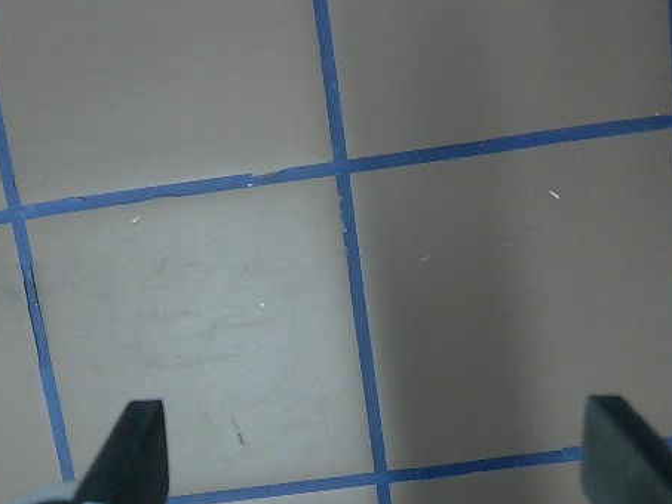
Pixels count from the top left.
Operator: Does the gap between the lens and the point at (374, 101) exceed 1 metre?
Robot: No.
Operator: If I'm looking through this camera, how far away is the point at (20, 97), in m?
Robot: 0.488 metres.
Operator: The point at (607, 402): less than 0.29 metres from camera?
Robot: Yes.
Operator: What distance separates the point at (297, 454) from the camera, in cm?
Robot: 52.9 centimetres.
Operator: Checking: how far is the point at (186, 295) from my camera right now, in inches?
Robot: 20.1 inches.
